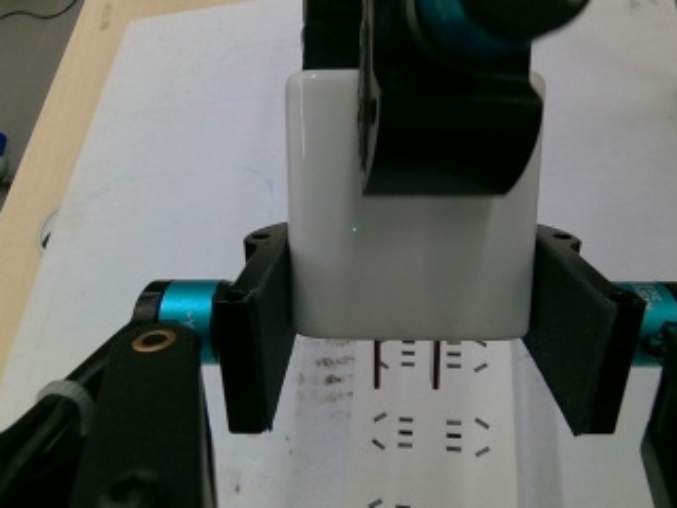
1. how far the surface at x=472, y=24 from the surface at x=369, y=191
The distance is about 3 cm.
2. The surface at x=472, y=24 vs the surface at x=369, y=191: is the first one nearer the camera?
Yes.
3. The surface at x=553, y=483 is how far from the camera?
Roughly 24 cm from the viewpoint.
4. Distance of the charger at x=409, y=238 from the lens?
It's about 9 cm away.
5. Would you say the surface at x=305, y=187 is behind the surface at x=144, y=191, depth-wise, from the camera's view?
No.
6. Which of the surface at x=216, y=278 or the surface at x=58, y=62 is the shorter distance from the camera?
The surface at x=216, y=278, by the look of it.
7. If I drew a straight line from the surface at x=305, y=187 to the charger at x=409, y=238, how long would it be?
~2 cm
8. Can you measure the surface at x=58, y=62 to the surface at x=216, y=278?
Somewhere around 163 cm.
